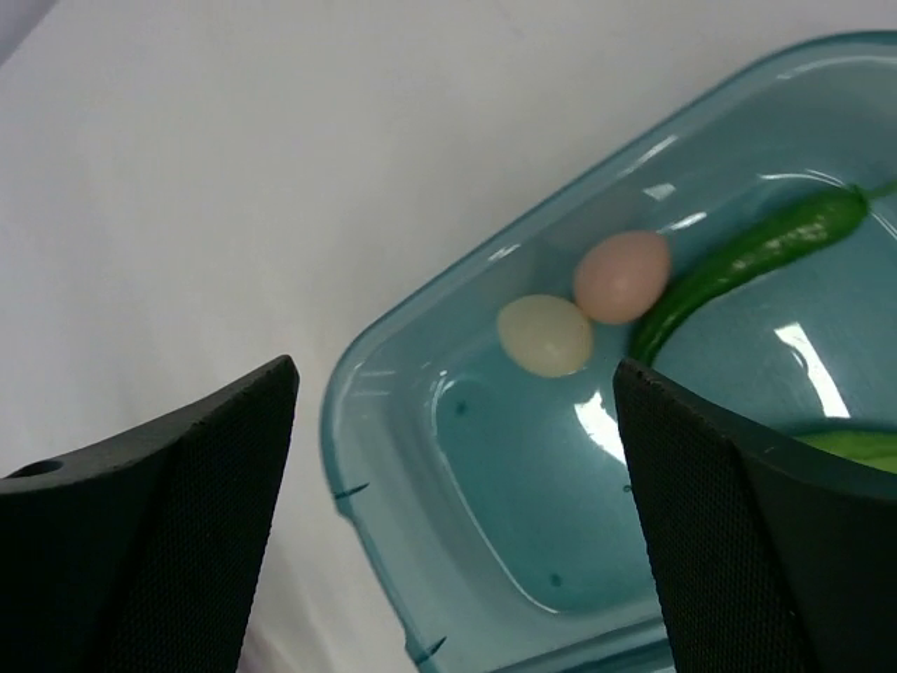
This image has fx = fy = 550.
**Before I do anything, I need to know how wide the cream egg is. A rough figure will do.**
2 in.

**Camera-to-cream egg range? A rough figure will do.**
12 in.

